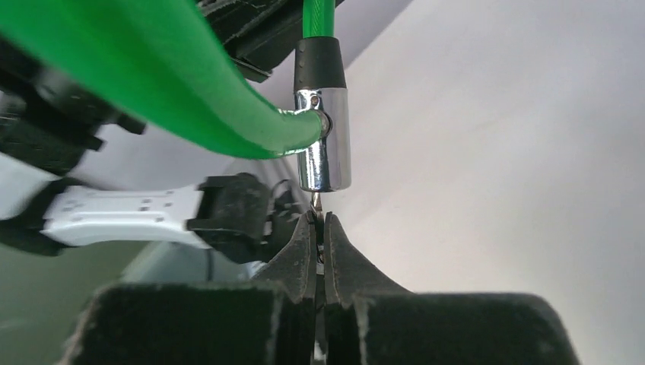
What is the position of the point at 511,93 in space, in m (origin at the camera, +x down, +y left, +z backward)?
(-0.097, -0.202, -0.354)

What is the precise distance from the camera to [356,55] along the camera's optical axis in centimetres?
63.8

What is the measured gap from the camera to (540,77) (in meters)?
0.341

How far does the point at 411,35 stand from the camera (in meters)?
0.515

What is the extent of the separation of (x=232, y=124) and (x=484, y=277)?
0.286 meters

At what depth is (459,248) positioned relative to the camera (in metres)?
0.310

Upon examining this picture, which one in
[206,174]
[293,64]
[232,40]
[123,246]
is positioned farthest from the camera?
[123,246]

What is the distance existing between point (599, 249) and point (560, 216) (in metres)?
0.036

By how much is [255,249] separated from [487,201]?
0.803ft

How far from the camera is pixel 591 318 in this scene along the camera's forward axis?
0.751ft

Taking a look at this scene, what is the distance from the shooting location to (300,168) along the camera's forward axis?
126mm

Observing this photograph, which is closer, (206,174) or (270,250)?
(270,250)

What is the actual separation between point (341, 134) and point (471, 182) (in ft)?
0.847

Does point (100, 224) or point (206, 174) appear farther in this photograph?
point (206, 174)

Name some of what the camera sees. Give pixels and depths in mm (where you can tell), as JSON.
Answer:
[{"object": "key", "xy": [317, 204]}, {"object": "chrome barrel", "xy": [323, 144], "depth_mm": 119}]

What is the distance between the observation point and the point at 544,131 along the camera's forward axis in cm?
31.1

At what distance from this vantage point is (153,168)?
0.642 m

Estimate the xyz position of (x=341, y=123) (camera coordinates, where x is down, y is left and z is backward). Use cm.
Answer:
(-2.2, -0.6, -12.2)
